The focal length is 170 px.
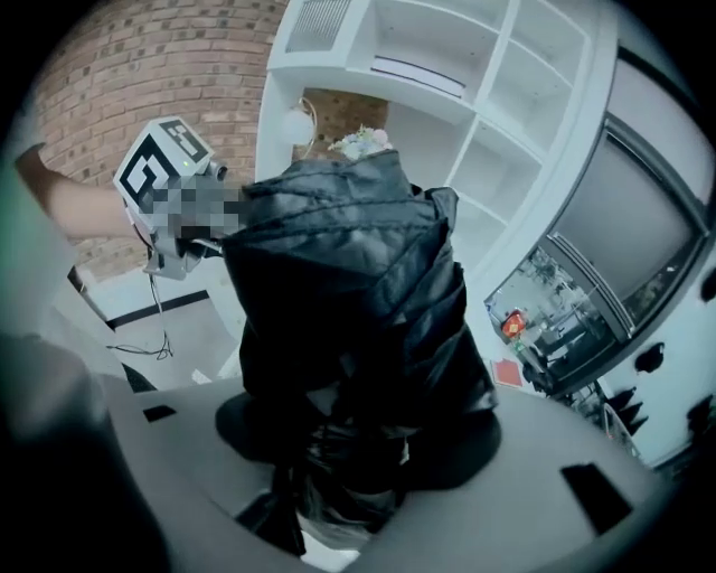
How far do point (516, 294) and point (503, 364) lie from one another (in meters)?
0.497

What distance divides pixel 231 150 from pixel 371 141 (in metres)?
0.690

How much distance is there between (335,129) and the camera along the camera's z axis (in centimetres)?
78.2

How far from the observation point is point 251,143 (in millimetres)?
609

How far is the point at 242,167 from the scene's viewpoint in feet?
2.180

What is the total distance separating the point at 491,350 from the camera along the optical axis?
1.172 feet

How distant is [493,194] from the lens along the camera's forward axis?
0.560 meters

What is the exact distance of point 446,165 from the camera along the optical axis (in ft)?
1.562

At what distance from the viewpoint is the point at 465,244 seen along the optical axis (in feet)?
2.290

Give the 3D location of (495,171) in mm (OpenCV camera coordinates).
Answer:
(569, -471, 515)

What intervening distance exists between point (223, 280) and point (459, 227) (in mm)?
998

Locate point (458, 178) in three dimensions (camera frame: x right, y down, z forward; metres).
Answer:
(0.431, -0.461, 0.605)

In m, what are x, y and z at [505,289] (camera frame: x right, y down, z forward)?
(1.037, 0.037, 0.983)

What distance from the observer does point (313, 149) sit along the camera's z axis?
81.4cm

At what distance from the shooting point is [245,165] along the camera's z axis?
66.8cm
